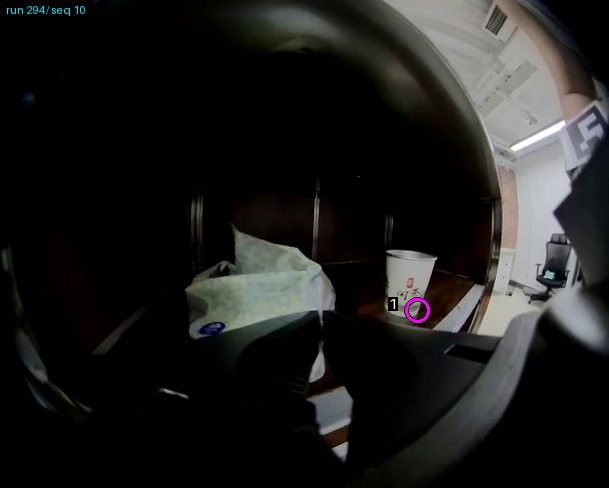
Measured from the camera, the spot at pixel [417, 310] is 16cm away.
